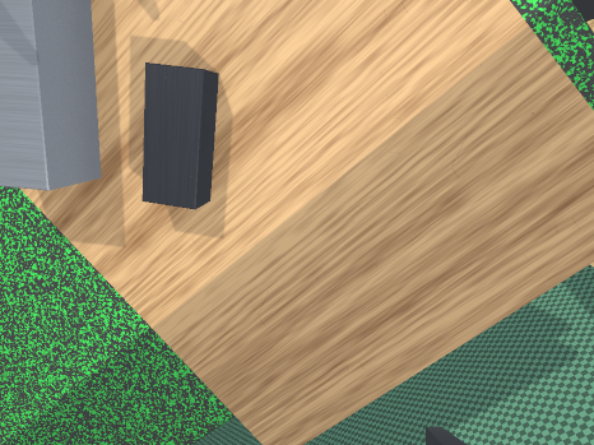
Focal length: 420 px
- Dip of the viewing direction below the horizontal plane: 74°
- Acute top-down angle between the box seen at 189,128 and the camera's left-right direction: 83°
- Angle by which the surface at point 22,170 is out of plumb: 90°
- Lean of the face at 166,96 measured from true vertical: 90°
